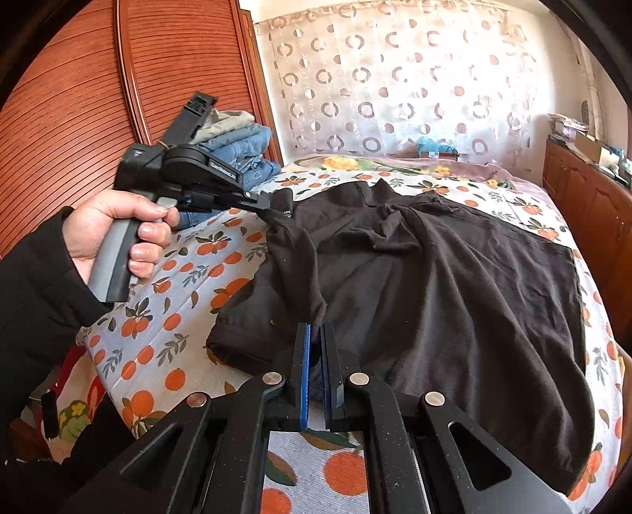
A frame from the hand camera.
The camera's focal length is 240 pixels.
Tell me how far into the scene the surface at column 170, row 342 sits, measured from the camera. Measure in meters. Just the number.
Answer: 0.16
Estimate the camera's range to the surface at column 496, row 392. Measure in meters. Just the number.
Answer: 0.10
Find the depth of the surface at column 130, row 162. Measure in meters. Just the number.
Answer: 0.14
Has the surface at column 449, row 152 got more than 0.7 m of space between it and the camera? Reply YES or NO.
Answer: YES
Give me the range from the camera to the surface at column 439, row 146. Measure in meters. Just the number.
Answer: 1.51
If you measured from the camera, would the surface at column 334, row 81 or the surface at column 306, row 347 be closer?
Answer: surface at column 306, row 347
What's the 3D distance the surface at column 306, row 347 to the surface at column 449, row 152? Measure in meters. Just the number.
Answer: 1.91
